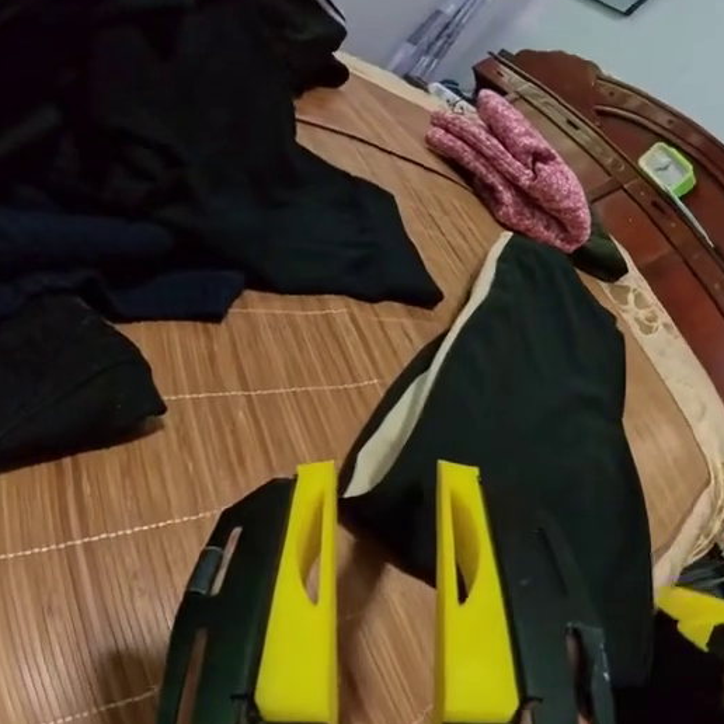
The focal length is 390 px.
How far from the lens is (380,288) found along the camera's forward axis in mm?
360

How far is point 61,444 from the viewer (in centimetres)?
15.1

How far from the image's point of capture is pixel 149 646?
0.399 ft

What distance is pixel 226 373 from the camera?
0.236 metres

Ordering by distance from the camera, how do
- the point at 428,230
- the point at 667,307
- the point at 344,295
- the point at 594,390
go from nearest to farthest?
the point at 344,295 < the point at 594,390 < the point at 428,230 < the point at 667,307

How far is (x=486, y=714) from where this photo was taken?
0.046 m

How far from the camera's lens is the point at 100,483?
0.158m

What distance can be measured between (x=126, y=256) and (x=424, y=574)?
0.260m

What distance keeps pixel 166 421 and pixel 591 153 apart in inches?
64.99

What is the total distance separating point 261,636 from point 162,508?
130 mm

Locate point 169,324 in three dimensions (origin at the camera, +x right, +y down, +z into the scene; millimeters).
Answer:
(-120, -28, 238)

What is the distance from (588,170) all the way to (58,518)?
1.667m

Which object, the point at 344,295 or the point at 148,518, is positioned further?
the point at 344,295

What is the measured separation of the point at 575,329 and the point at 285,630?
50.7 centimetres

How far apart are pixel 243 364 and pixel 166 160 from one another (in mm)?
141

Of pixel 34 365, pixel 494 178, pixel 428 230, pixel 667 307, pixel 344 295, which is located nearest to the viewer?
pixel 34 365

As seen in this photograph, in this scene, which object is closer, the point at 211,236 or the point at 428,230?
the point at 211,236

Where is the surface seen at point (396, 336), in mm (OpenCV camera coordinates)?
(29, -23, 345)

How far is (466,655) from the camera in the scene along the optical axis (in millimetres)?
57

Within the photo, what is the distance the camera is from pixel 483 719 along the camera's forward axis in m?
0.045

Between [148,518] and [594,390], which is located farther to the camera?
[594,390]

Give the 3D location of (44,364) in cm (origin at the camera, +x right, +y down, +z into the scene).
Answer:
(-15.0, -1.0, 15.6)

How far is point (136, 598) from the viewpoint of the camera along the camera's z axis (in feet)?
0.436
